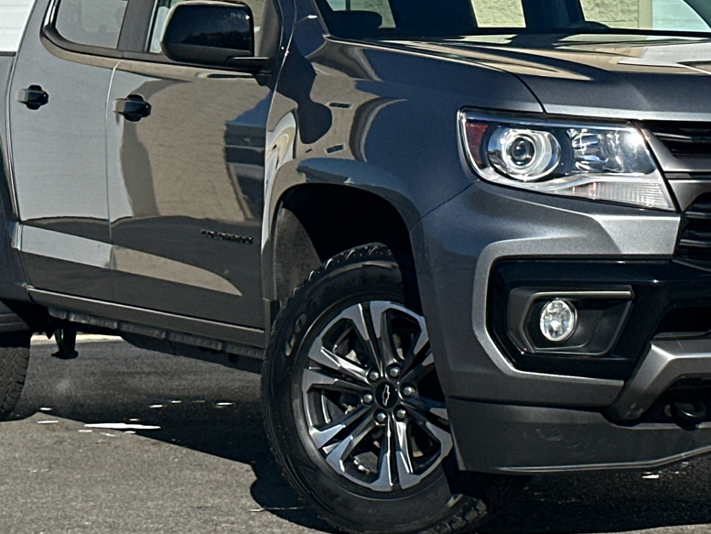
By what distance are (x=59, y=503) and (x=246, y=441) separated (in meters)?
1.54

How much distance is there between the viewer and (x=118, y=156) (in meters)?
7.40

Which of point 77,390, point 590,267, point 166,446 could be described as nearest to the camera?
point 590,267

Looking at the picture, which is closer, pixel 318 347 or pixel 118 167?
pixel 318 347

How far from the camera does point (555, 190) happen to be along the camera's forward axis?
5.60 metres

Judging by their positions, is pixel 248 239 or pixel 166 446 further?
pixel 166 446

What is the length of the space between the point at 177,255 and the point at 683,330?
2.13 metres

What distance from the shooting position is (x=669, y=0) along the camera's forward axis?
7.43 metres

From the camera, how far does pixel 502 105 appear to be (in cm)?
564

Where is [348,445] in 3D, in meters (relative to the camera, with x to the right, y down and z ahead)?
(-0.02, 0.51, 6.11)

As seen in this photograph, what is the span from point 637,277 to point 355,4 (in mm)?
1670

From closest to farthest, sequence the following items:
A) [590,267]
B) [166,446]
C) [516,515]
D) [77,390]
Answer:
1. [590,267]
2. [516,515]
3. [166,446]
4. [77,390]

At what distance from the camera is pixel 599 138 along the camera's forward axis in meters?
5.59

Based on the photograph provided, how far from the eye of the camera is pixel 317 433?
617 centimetres

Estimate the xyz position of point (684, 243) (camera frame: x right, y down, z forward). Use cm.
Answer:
(87, -6, 558)

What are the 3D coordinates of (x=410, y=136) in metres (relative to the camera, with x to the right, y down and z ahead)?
(0.15, -0.36, 5.85)

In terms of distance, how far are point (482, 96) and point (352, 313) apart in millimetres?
792

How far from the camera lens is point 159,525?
6.51 meters

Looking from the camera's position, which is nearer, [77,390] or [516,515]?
[516,515]

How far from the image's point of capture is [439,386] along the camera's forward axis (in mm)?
5889

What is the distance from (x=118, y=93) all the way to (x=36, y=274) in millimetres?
1006

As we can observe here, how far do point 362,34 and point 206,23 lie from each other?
0.49 meters

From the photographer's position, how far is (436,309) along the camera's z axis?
5.71m
